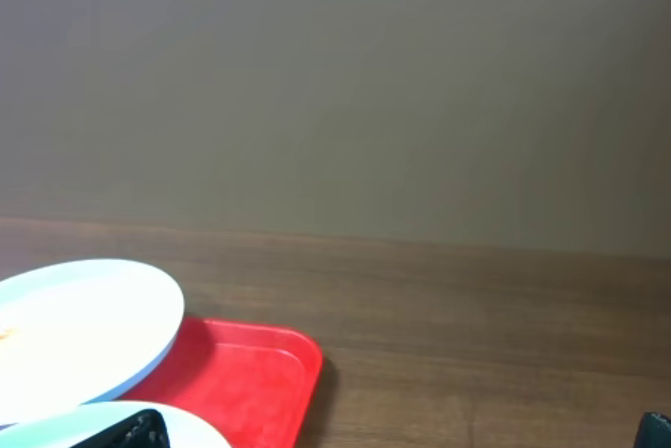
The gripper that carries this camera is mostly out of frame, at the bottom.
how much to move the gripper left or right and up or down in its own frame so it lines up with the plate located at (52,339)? Move 283 mm to the left and 150 mm down.
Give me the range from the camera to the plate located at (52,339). It's about 387 mm away.
